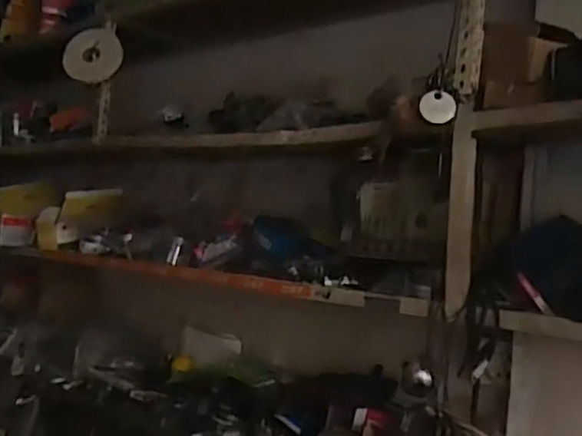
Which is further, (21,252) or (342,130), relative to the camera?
(21,252)

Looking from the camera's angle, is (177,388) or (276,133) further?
(177,388)

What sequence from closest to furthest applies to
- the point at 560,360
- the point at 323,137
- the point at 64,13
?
the point at 560,360
the point at 323,137
the point at 64,13

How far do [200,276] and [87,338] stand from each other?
0.500 meters

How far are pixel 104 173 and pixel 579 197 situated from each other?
64.37 inches

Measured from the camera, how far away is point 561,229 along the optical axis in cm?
91.4

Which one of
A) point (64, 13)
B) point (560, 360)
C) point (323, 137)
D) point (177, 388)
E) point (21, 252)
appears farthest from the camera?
point (64, 13)

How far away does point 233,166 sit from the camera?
165.1 centimetres

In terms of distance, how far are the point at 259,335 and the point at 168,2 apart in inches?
35.74

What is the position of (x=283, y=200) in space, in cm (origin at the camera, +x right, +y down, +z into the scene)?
(-2.0, -4.6, 165.0)

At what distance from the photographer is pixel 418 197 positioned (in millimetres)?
1046

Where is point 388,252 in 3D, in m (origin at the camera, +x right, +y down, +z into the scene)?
(0.172, 0.060, 1.086)

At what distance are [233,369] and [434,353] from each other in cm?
71.1

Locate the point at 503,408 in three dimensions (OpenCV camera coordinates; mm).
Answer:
(377, 338, 1094)

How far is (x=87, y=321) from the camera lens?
1.866m

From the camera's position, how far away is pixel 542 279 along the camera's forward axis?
0.839m

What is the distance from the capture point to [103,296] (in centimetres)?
188.3

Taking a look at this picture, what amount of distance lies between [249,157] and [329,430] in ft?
2.441

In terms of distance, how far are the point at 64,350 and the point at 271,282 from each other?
991 mm

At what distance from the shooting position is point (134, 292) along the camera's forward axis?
187.9 centimetres

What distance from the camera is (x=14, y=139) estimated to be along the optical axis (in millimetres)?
2004

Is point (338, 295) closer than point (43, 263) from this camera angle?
Yes

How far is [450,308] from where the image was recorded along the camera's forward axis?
912 millimetres
